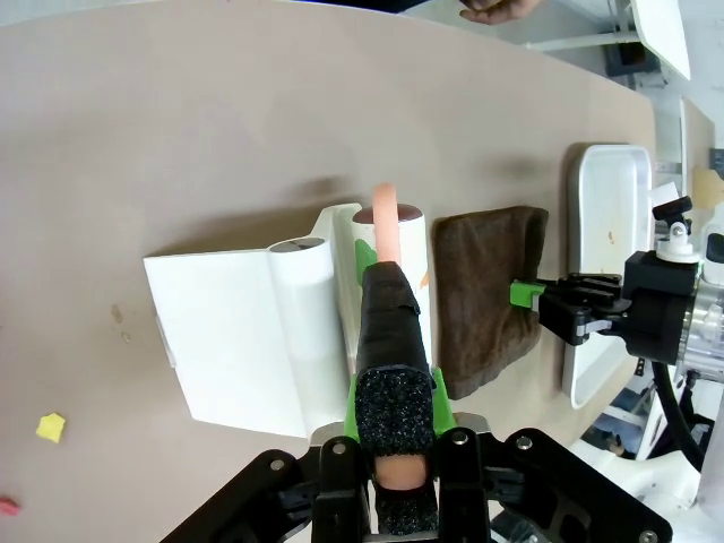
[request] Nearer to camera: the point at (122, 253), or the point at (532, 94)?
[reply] The point at (122, 253) is nearer the lens.
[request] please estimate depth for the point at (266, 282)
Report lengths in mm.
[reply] It's 174mm away.
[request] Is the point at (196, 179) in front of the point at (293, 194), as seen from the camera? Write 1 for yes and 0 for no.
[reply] 1
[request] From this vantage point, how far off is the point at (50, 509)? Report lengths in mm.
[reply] Depth: 176mm.
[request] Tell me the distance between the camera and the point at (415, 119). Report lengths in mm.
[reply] Around 287mm.
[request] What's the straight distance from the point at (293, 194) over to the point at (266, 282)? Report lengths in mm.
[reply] Just about 89mm.
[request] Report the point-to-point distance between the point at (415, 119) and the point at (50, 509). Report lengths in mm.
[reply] Best guess: 376mm.
